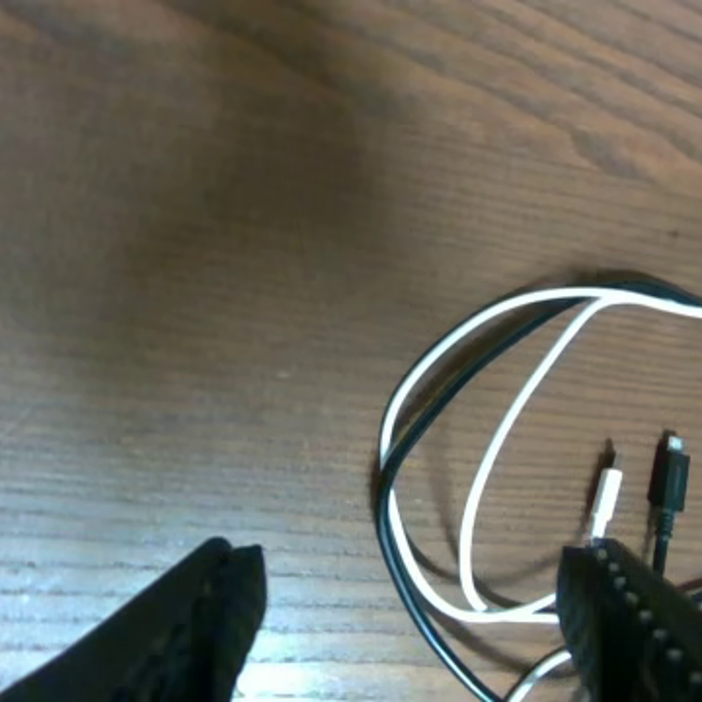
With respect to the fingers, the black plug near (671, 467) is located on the right.
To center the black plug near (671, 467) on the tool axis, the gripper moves 3.7 inches to the right and 2.6 inches down.
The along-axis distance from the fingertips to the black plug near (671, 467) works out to 4.6 inches.
